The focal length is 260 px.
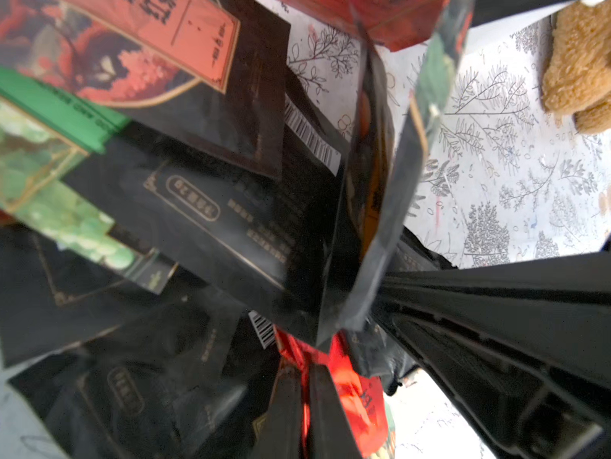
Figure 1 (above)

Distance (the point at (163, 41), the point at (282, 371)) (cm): 10.3
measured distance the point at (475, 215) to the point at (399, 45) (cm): 12.0
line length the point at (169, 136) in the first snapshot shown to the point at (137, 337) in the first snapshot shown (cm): 5.5
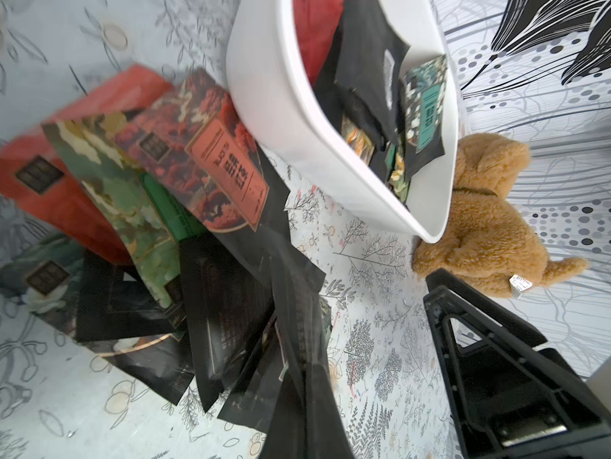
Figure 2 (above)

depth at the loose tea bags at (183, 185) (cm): 10.8
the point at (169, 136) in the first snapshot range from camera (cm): 6.7
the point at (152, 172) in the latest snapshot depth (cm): 9.8
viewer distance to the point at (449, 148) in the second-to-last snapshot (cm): 17.4
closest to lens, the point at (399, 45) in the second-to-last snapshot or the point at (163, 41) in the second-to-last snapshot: point at (163, 41) in the second-to-last snapshot
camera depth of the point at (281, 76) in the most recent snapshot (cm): 11.0
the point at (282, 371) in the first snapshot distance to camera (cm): 8.8
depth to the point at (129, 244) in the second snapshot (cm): 9.5
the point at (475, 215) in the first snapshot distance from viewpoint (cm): 18.7
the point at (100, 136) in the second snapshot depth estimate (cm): 9.2
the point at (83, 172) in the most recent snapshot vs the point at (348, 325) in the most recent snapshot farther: point at (348, 325) in the most recent snapshot
